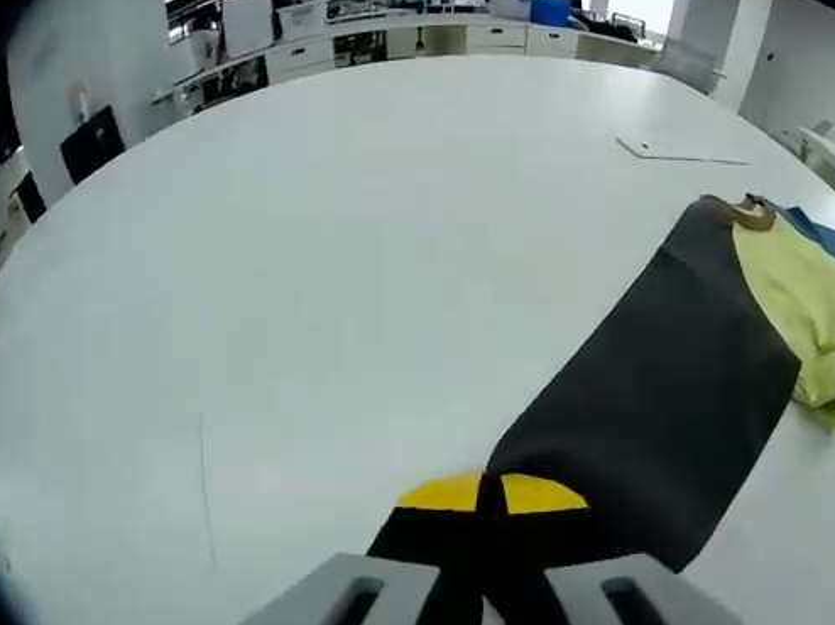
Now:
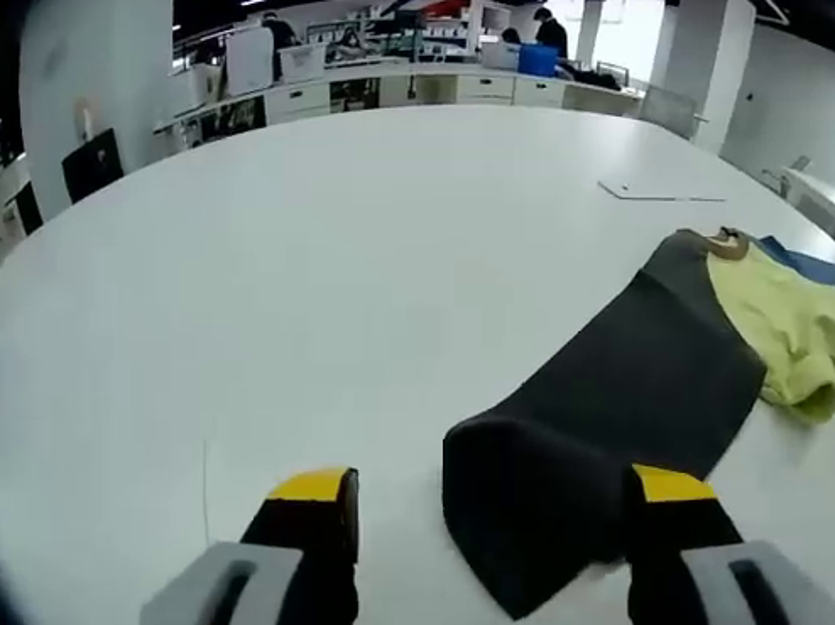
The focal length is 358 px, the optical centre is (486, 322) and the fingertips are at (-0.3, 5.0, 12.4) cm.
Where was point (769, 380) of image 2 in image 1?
[800, 377]
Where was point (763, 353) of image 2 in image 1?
[791, 343]
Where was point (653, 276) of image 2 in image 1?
[676, 254]
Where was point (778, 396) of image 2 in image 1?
[803, 395]
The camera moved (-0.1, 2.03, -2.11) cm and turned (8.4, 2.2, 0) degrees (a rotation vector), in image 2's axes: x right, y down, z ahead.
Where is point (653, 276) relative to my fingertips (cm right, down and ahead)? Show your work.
In image 1: (676, 254)
Lens distortion: too large to triangulate
Depth by eye ≈ 28.9 cm
Right of the camera ≈ 14.7 cm
Down from the camera ≈ -4.1 cm
From the fingertips = (right, down, depth) - fingertips = (14.7, -4.1, 28.9) - (-0.3, 5.0, 12.4) = (15.0, -9.1, 16.5) cm
Between the fingers? no
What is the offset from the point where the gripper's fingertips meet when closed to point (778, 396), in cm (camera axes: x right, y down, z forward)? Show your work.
In image 1: (803, 395)
Lens distortion: significant, but it mostly cancels in the depth
With the camera's turn undone = (803, 395) rotated by (-8.4, -2.2, 0) degrees = (792, 448)
Shift in y = 448 - 396 = 52 px
Pixels from centre = 448 - 322 = 126 px
Depth = (focal length * move down - pixels from centre * move ahead) / shift = (358 * 2.03 - 126 * (-2.11)) / 52 = (726.74 - (-265.86)) / 52 = 992.6 / 52 = 19.1 cm
Right of the camera ≈ 21.3 cm
Down from the camera ≈ 5.4 cm
From the fingertips = (right, down, depth) - fingertips = (21.3, 5.4, 19.1) - (-0.3, 5.0, 12.4) = (21.6, 0.4, 6.7) cm
Between the fingers? no
